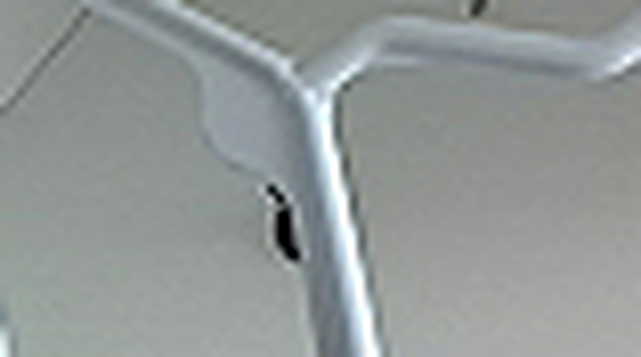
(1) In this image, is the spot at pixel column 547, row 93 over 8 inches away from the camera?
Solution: Yes.
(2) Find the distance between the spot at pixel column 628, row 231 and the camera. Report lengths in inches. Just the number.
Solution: 14.1
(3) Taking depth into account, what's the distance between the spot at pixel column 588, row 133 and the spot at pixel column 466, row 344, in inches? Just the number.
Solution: 4.7
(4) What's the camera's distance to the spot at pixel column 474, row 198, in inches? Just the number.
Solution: 14.7
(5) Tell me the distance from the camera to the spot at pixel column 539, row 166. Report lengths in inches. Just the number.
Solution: 14.8
